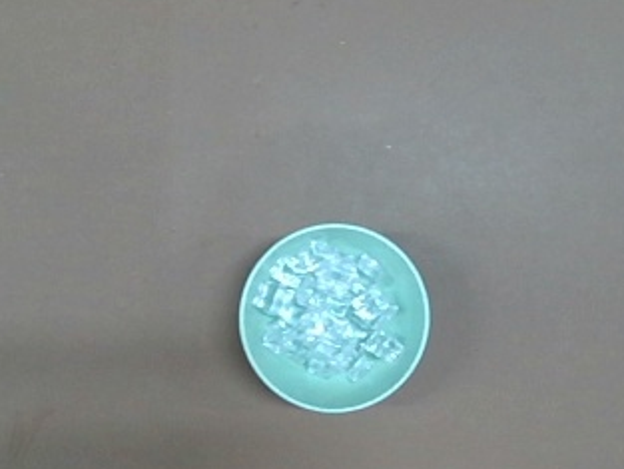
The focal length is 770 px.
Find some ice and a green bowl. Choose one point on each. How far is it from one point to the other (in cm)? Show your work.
Ice: pixel (323, 310), depth ~ 57.4 cm
Green bowl: pixel (280, 376), depth ~ 56.8 cm
Gap across the image ~ 5.8 cm
Depth gap = 57.4 - 56.8 = 0.6 cm
Distance = sqrt(gap across the image**2 + depth gap**2) = sqrt(5.8**2 + 0.6**2) = 5.8 cm
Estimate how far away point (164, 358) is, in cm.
60.0
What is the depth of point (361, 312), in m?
0.575
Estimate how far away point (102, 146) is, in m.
0.583
